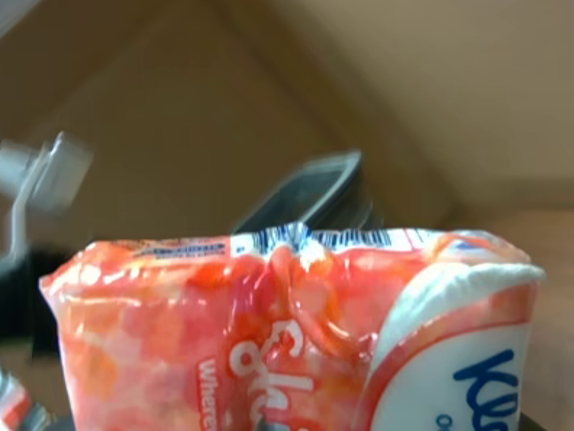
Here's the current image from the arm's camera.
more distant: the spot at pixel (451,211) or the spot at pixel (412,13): The spot at pixel (451,211).
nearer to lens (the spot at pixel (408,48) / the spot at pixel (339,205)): The spot at pixel (339,205).
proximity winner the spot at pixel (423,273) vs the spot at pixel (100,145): The spot at pixel (423,273).
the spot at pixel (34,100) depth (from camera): 73cm.
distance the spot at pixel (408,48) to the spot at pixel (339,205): 34cm.
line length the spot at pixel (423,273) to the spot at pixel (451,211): 87cm.
